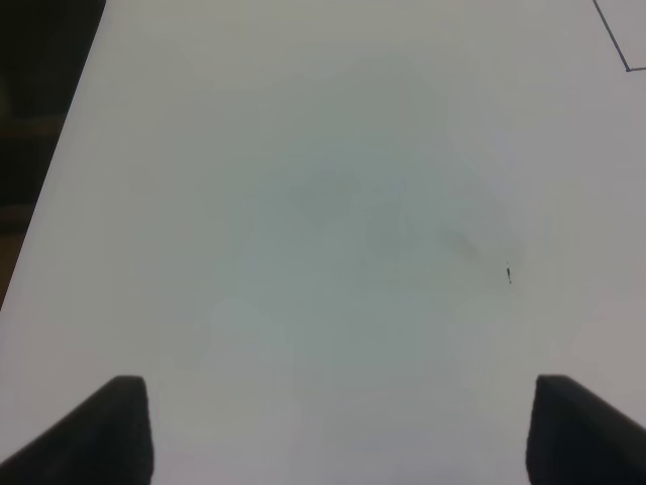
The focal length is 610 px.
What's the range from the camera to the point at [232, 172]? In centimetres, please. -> approximately 46.3 cm
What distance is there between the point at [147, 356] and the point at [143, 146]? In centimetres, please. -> approximately 18.1 cm
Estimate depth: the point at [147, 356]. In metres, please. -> approximately 0.387 m
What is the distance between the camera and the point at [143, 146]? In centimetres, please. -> approximately 48.5 cm
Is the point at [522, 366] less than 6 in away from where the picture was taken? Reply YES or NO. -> NO
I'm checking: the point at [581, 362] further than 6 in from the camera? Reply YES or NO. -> YES
